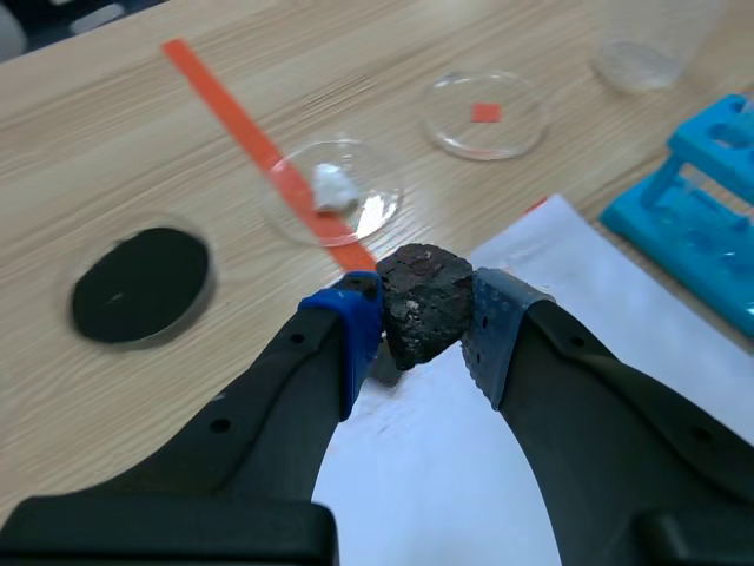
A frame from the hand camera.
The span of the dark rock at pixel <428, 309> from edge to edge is 2.3 centimeters.
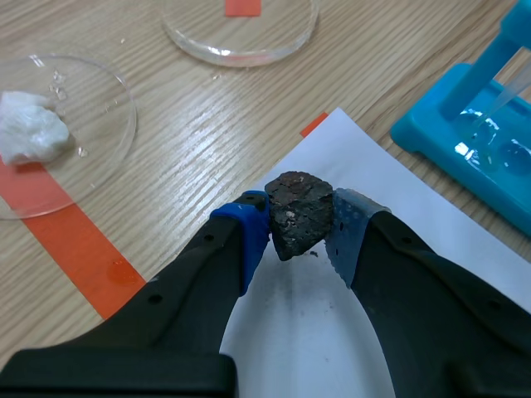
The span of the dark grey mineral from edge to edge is 2.3 centimeters.
